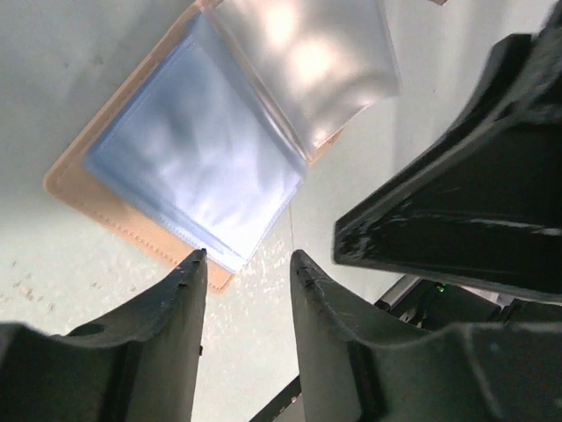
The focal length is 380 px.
camera range gap the spot at pixel <92, 97> over the spot at pixel <47, 362>: 8.1cm
3D distance between the spot at pixel <399, 225> and the spot at pixel <283, 46>: 9.0cm
which farther the spot at pixel <179, 378> or the spot at pixel <283, 46>: The spot at pixel <283, 46>
